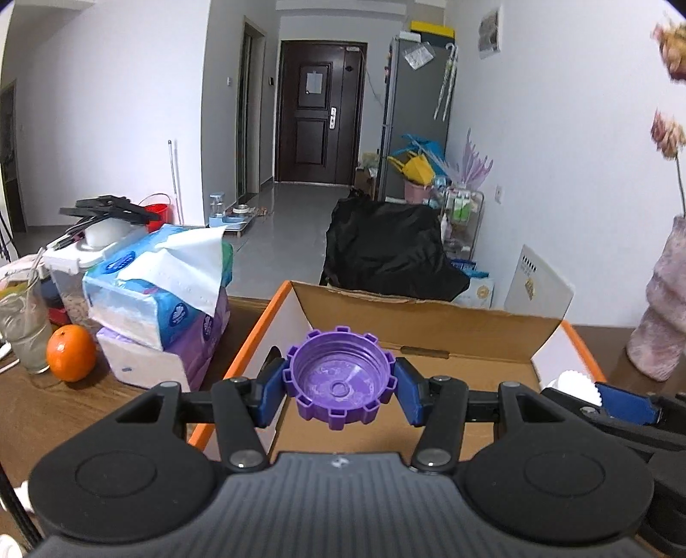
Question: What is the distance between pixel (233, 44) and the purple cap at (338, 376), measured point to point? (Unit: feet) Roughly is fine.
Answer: 11

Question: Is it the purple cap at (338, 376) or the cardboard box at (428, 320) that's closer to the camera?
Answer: purple cap

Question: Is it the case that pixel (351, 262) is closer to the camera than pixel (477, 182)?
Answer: Yes.

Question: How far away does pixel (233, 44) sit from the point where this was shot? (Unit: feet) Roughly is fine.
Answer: 7

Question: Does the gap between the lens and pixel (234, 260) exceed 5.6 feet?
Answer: Yes.

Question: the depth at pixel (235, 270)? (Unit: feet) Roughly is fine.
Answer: 7

